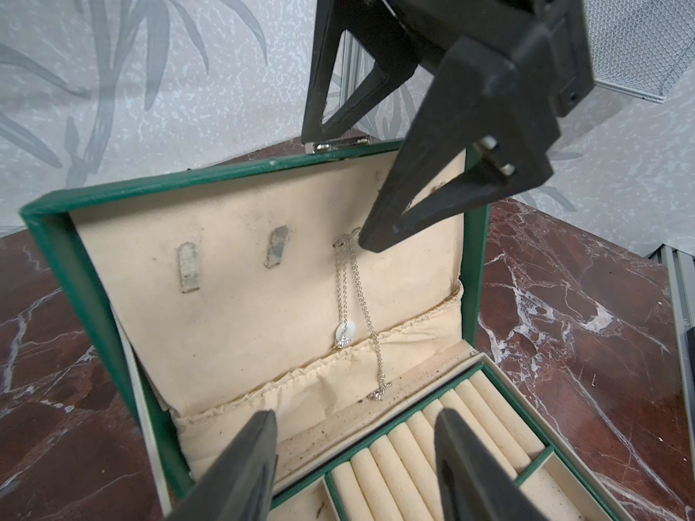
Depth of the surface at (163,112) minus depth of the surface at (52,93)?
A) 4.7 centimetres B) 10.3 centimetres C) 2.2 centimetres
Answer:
B
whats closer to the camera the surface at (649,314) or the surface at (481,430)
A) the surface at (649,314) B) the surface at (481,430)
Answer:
B
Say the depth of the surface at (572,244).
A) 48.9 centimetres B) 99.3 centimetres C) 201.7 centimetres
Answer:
A
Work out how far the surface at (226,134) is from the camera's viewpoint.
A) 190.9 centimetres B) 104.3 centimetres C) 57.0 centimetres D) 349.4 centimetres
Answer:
C
